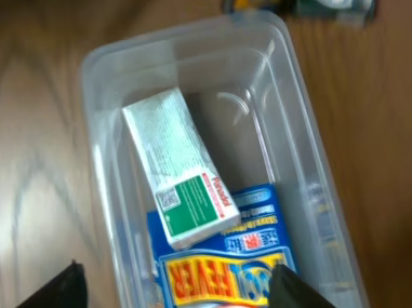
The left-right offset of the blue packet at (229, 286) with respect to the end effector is 38 millimetres right.
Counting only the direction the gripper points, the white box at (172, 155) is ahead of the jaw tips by 164 millimetres.
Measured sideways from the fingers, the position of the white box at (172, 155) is 5 millimetres left.
